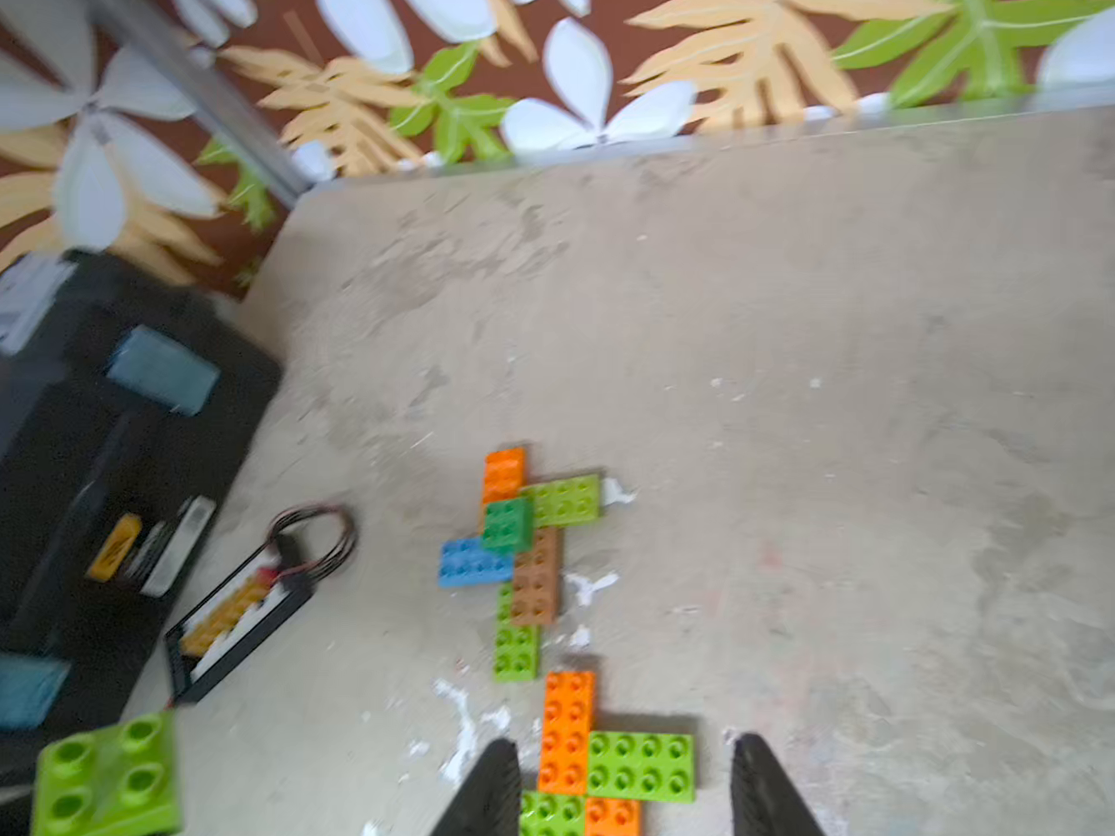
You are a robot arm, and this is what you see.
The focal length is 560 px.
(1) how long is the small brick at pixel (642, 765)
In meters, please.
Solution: 0.062 meters
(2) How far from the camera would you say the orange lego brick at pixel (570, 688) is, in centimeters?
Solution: 35.6 centimeters
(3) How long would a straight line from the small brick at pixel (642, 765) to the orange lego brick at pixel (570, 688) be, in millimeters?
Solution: 62 millimeters
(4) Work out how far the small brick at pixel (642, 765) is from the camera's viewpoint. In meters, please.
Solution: 0.324 meters
